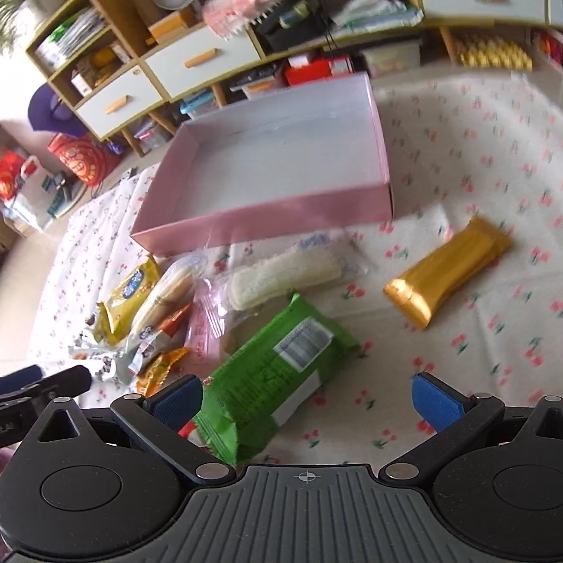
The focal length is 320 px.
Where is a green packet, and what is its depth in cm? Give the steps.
Location: (264, 386)
Edges: (235, 351), (296, 408)
Span in pixels = sqrt((296 - 235)^2 + (408 - 351)^2) = 83 px
True span ≈ 4.8 cm
Distance = focal length * true span / span in pixels = 320 * 4.8 / 83 = 18.5 cm
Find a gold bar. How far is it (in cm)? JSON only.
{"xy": [448, 271], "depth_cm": 20.8}
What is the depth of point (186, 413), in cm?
11.0
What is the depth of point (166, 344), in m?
0.226
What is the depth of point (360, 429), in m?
0.191
